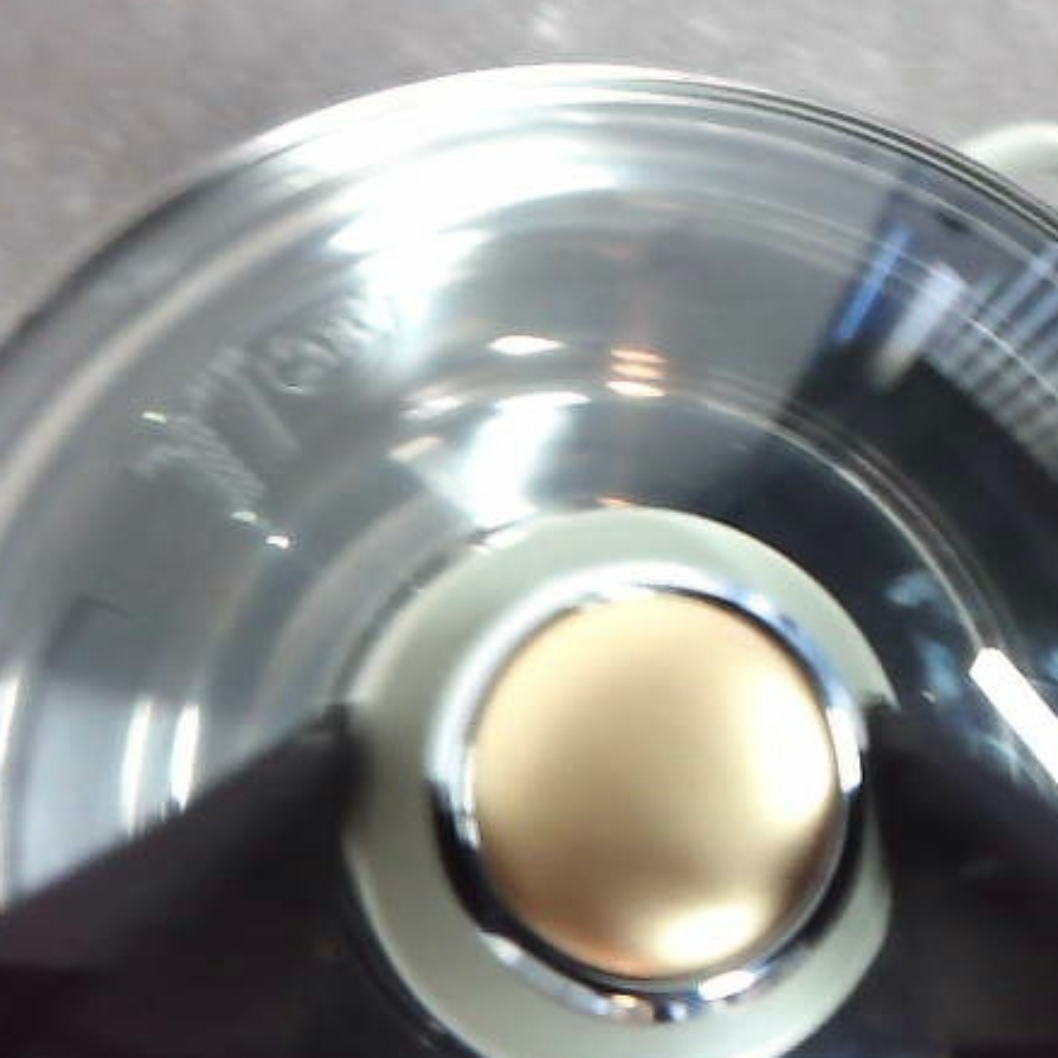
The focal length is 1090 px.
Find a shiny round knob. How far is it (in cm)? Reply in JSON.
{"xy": [658, 800], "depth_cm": 11.5}
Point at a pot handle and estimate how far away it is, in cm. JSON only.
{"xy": [1030, 148], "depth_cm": 21.8}
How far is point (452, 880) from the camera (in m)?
0.116
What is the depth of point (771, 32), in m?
0.357
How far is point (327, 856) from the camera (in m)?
0.115
